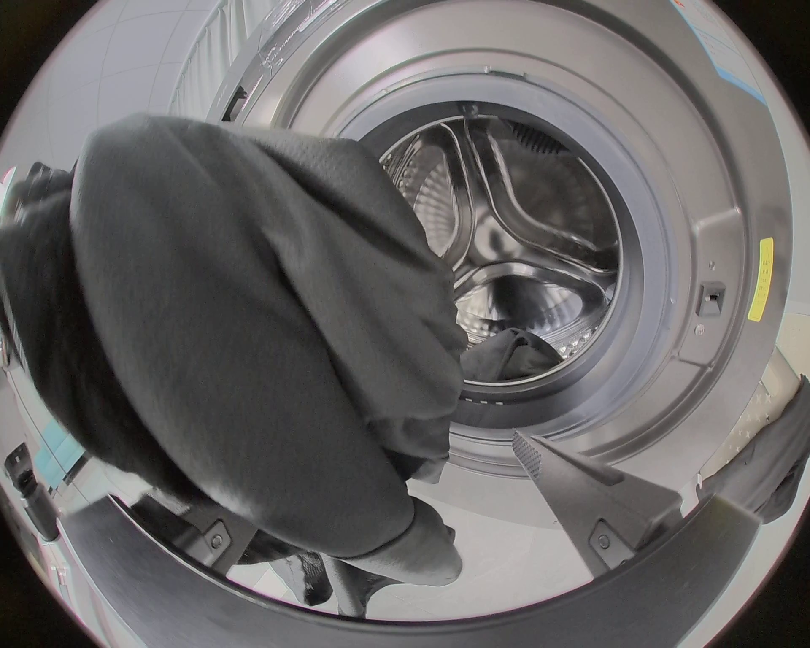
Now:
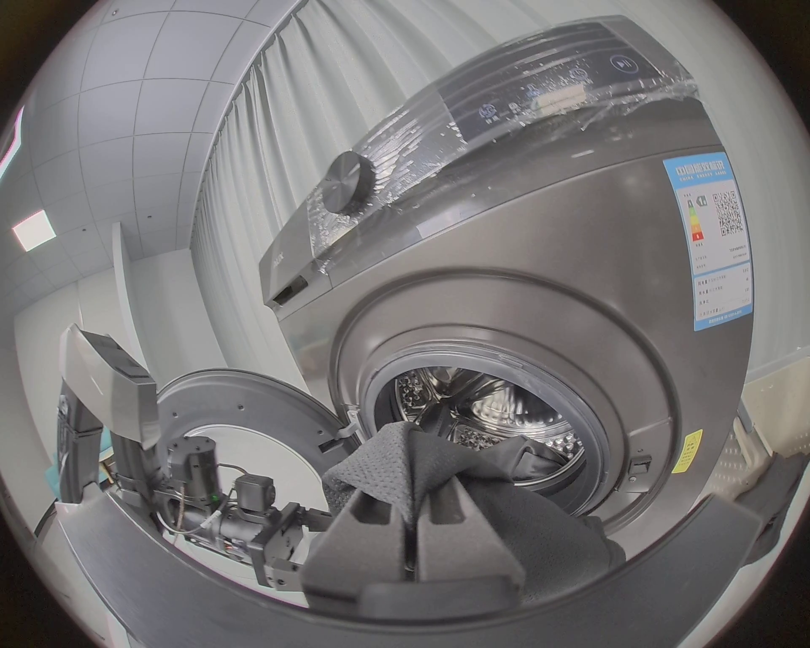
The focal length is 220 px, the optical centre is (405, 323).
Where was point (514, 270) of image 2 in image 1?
out of view
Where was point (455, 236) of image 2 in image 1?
out of view
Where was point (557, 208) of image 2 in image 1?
out of view
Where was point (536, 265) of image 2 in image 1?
out of view
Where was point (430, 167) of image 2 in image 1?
out of view
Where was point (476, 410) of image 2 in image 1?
[454, 315]
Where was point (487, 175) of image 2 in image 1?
out of view
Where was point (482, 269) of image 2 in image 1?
out of view
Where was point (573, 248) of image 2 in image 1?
out of view
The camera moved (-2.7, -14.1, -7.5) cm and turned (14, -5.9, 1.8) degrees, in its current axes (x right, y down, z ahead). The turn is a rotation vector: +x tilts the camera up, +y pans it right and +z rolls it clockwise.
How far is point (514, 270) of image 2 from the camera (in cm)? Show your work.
In image 1: out of view, so can't triangulate
Depth by eye ≈ 13.9 cm
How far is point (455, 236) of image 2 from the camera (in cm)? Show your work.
In image 1: out of view, so can't triangulate
Depth by eye ≈ 15.1 cm
